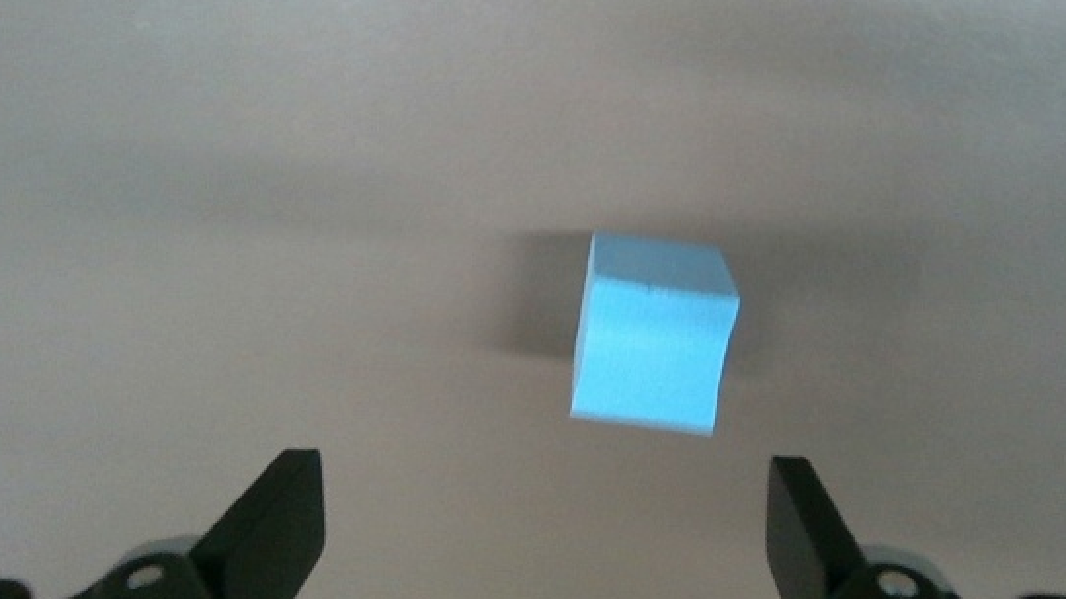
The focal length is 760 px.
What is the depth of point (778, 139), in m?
0.332
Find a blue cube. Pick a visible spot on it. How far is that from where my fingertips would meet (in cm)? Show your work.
Where the fingertips would meet: pixel (546, 499), depth ≈ 16.4 cm
Blue cube: pixel (649, 330), depth ≈ 29.6 cm
Ahead = object depth - fingertip depth = 29.6 - 16.4 = 13.2 cm
Right of the fingertips ≈ 3.2 cm
Down from the fingertips ≈ -1.6 cm
Distance = sqrt(ahead^2 + right^2 + down^2) = sqrt(13.2^2 + 3.2^2 + (-1.6)^2) = 13.7 cm
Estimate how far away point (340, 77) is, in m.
0.324
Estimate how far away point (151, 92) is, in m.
0.326
